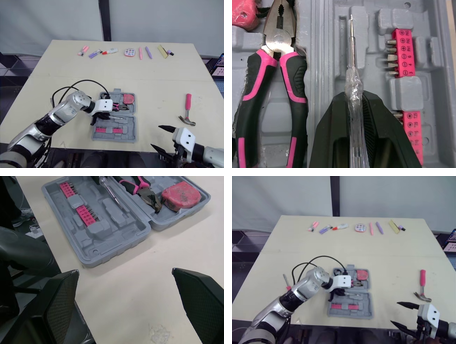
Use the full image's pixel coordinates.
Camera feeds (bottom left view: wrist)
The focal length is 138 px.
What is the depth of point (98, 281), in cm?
19.6
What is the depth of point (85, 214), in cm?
22.9
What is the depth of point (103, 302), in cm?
18.5
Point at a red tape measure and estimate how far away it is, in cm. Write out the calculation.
Location: (181, 195)
Endpoints: (165, 204), (196, 189)
Size in the image = sqrt((196 - 165)**2 + (204 - 189)**2) = 34 px
True size ~ 5.9 cm
Distance = focal length * true size / size in the image = 138 * 5.9 / 34 = 23.9 cm
